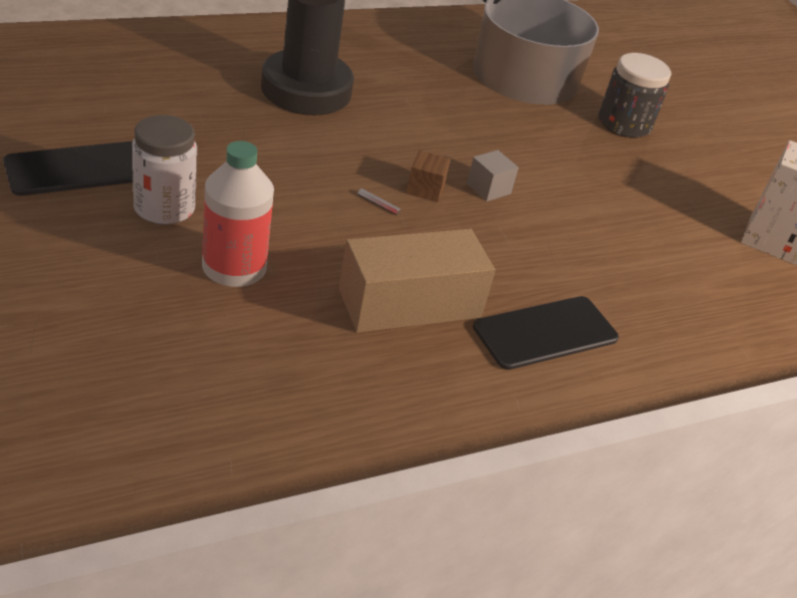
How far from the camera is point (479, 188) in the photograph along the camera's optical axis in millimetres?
1247

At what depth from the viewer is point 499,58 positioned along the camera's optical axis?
1.420 metres

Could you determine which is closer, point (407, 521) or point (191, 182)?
point (407, 521)

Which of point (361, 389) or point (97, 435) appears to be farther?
point (361, 389)

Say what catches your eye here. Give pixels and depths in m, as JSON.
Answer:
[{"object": "phone", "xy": [544, 332], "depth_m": 1.066}, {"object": "pot", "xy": [532, 61], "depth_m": 1.399}]

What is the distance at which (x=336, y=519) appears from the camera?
66.2 cm

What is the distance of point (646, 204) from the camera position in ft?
4.252

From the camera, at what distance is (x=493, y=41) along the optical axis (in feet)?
4.650

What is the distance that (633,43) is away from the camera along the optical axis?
164.8cm

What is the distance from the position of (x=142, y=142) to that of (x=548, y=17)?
2.447 feet

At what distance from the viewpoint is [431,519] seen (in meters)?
0.713

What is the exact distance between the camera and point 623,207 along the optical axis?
128.2 cm

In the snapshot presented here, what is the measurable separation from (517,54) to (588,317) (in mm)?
477

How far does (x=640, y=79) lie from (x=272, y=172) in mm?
525

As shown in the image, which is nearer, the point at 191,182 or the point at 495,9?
the point at 191,182

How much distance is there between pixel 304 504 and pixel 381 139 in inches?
29.23

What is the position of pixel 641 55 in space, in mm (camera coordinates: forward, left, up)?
(1400, -343, 345)

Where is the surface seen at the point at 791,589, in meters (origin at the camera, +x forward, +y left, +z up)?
(1.154, -0.458, -0.339)
